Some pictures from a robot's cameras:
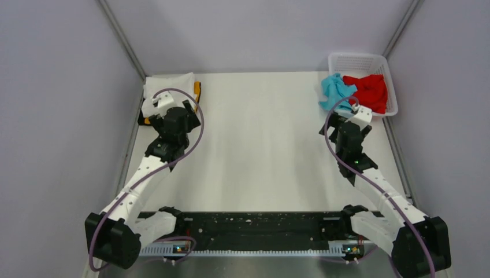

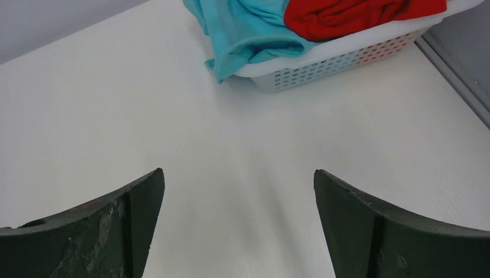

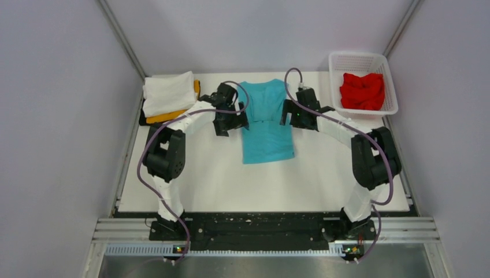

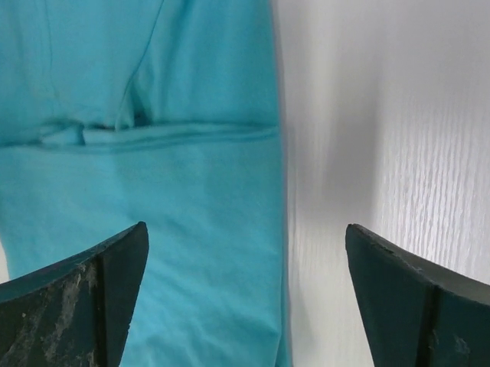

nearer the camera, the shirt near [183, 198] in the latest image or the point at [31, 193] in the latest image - the shirt near [183, 198] in the latest image
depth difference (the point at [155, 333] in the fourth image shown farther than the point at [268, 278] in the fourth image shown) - 0.035 metres
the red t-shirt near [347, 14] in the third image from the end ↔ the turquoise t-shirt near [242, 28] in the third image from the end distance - 0.118 metres
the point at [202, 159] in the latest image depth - 0.205 metres
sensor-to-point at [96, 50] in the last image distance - 0.210 metres
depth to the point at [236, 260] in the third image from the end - 0.274 metres
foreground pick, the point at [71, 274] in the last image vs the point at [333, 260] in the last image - the point at [71, 274] in the last image
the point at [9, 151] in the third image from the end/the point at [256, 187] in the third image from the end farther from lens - the point at [9, 151] in the third image from the end
